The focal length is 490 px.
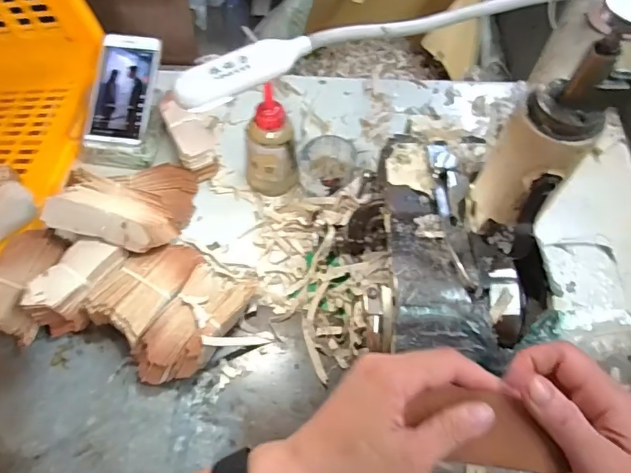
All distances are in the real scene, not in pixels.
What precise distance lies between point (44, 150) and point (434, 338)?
52.1 centimetres

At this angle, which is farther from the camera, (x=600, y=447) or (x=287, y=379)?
(x=287, y=379)

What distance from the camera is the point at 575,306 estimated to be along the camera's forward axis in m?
0.402

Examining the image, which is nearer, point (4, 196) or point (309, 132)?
point (4, 196)

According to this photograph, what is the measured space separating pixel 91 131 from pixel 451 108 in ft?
1.562

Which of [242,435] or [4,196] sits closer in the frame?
[242,435]

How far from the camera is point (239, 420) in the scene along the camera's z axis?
0.483 m

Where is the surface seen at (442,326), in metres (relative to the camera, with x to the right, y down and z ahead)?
(0.102, 0.073, 0.402)

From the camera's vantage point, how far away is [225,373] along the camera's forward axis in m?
0.501

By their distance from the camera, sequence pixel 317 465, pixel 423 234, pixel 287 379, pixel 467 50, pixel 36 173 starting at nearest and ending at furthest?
pixel 317 465 → pixel 423 234 → pixel 287 379 → pixel 36 173 → pixel 467 50

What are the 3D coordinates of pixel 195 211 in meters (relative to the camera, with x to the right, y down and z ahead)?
(-0.146, -0.031, 0.590)

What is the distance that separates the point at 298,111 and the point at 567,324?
43.3 centimetres

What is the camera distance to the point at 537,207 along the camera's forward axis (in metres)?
0.320

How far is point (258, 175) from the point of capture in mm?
581

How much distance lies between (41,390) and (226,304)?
20.7 cm

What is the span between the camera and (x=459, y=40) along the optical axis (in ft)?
3.213

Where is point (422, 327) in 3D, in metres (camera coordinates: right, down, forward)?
(0.086, 0.074, 0.403)

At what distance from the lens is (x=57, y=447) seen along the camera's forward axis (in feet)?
1.520

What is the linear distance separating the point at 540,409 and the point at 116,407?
0.391 meters

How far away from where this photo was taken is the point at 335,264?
0.568 metres

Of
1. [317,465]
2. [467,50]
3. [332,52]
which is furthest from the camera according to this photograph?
[332,52]

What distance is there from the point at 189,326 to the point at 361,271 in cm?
19.3

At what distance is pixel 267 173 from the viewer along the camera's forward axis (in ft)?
1.887
